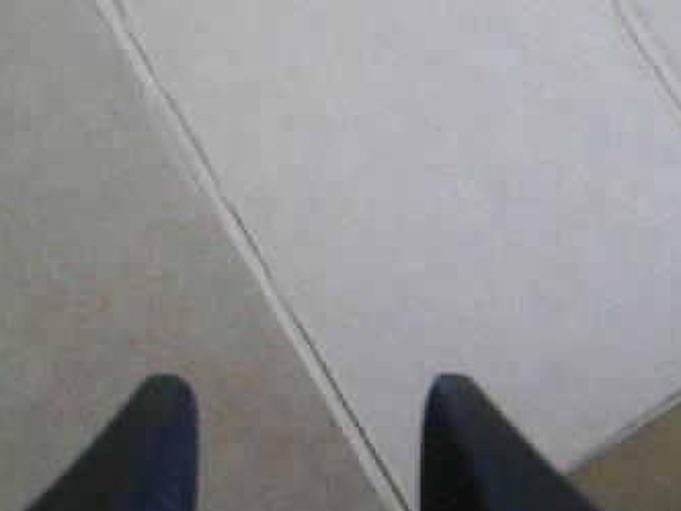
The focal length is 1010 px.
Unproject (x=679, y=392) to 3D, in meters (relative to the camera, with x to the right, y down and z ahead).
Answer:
(0.073, 0.029, 0.226)

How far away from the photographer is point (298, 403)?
0.224 metres

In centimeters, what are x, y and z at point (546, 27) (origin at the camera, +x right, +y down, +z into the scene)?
(4.7, -5.2, 22.9)

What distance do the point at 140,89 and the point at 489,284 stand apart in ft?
0.294

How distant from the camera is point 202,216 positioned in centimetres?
22.5

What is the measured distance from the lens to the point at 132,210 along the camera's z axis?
225 mm

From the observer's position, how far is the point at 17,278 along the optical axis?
0.224m

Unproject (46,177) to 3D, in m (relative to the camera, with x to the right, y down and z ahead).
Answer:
(-0.066, -0.017, 0.225)

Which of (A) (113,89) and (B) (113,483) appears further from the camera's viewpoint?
(A) (113,89)

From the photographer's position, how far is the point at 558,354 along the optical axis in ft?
0.740

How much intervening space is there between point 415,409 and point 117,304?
0.069m

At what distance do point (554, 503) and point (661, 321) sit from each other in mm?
144

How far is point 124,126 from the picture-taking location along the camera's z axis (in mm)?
226

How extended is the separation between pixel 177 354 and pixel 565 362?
8.5 centimetres

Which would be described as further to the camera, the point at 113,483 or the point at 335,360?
the point at 335,360

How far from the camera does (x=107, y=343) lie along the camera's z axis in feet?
0.733

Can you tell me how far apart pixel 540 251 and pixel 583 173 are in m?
0.020

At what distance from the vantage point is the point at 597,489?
21.4 centimetres

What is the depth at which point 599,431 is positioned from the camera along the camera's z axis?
0.225 metres

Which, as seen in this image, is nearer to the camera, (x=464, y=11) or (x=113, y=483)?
(x=113, y=483)

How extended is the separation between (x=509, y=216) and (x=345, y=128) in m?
0.041
